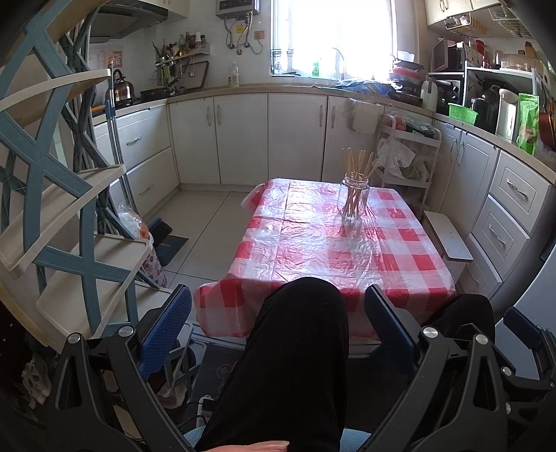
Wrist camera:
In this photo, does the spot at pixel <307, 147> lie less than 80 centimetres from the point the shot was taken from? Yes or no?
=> No.
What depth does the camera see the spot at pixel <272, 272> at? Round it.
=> About 42 centimetres.
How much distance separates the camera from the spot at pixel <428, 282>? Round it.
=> About 37 centimetres.
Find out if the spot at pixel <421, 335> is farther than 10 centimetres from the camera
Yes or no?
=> No.
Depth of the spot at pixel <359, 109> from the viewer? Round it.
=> About 101 centimetres.
